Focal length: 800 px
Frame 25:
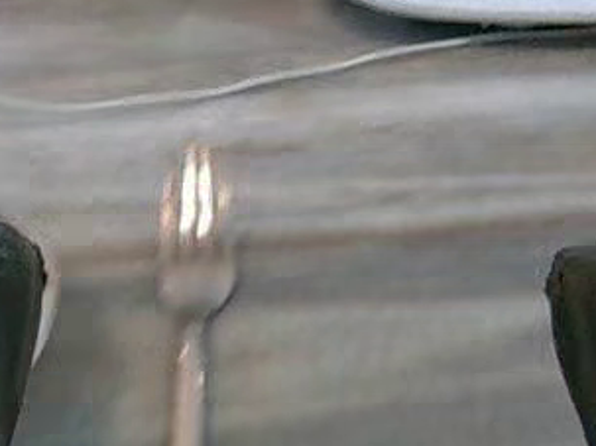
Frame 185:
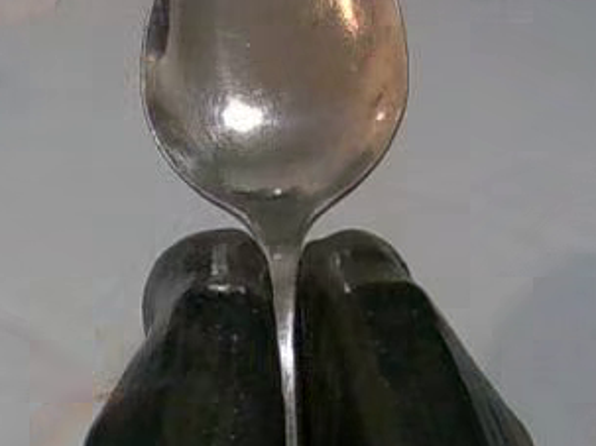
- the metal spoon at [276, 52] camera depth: 4.5 inches
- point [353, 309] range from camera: 3.0 inches
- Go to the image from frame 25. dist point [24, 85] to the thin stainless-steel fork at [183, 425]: 10.0 inches
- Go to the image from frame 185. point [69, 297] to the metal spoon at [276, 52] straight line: 4.4 inches
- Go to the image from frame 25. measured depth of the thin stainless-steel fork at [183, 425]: 7.7 inches
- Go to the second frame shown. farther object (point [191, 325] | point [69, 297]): point [69, 297]
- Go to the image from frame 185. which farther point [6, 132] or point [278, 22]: point [6, 132]
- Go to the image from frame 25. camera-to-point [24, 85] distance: 15.3 inches
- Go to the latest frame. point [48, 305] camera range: 7.8 inches
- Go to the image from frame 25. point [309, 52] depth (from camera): 17.4 inches
